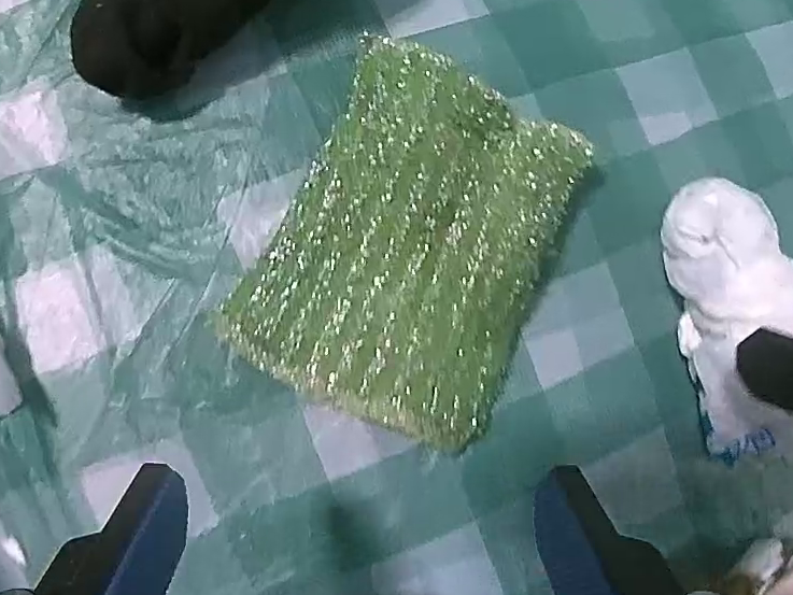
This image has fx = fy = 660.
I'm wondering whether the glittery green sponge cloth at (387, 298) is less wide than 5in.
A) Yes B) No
A
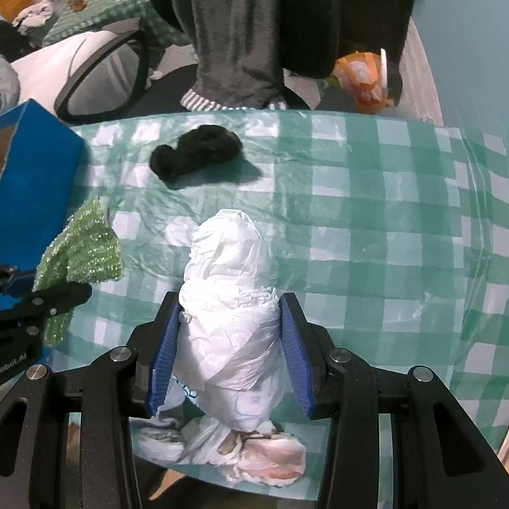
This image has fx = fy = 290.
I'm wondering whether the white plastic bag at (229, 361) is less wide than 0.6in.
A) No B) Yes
A
